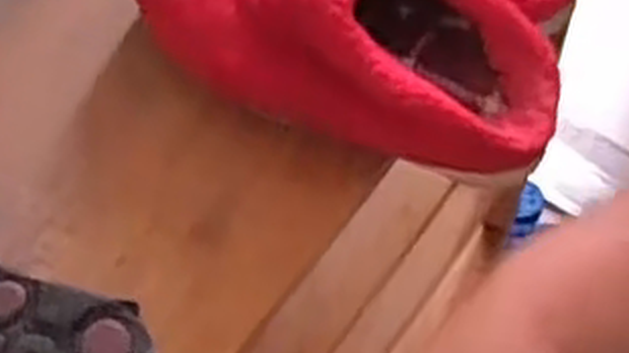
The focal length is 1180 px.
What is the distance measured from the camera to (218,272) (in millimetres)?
639

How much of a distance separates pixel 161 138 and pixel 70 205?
0.063 metres

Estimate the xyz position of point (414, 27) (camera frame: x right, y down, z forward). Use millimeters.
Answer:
(57, -85, 674)

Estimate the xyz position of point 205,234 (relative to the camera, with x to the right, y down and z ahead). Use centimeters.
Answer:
(-5.9, 3.2, 65.2)

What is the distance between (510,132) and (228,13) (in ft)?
0.544

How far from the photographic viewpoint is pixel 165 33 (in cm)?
66.9

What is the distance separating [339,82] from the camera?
2.023 ft

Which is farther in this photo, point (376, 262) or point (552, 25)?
point (376, 262)

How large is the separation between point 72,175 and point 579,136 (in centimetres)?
99.5

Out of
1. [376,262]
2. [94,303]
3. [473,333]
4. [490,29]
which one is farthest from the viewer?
[376,262]

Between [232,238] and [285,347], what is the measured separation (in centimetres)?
18.1

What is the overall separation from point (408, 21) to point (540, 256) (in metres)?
0.314

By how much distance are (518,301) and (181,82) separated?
0.345m

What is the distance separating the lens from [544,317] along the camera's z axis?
1.214ft

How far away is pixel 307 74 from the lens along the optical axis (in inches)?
24.59

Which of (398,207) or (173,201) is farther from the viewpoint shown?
(398,207)

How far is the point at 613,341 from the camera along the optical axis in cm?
37.2

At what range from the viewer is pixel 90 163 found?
2.193 ft

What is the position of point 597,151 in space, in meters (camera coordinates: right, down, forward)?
(0.370, -0.033, 1.537)

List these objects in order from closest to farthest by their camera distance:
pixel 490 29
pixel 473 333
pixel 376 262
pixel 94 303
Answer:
pixel 473 333, pixel 94 303, pixel 490 29, pixel 376 262

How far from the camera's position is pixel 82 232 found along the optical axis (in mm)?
651

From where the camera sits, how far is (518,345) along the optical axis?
14.43 inches

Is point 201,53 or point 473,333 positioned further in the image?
point 201,53
